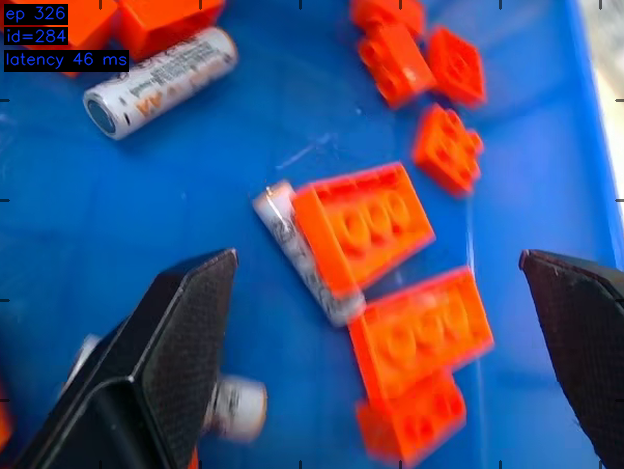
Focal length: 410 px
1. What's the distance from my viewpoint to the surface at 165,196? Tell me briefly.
I'd say 12.5 cm.
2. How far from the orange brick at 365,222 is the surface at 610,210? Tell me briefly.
I'd say 8.4 cm.
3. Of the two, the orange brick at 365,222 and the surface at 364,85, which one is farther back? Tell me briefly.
the surface at 364,85
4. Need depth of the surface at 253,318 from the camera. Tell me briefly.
Maybe 12.8 cm.
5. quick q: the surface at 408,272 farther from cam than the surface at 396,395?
Yep.
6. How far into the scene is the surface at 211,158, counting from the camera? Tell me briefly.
Looks like 13.7 cm.
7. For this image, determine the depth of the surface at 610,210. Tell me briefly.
About 13.6 cm from the camera.
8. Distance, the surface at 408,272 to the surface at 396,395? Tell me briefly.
Looks like 5.1 cm.
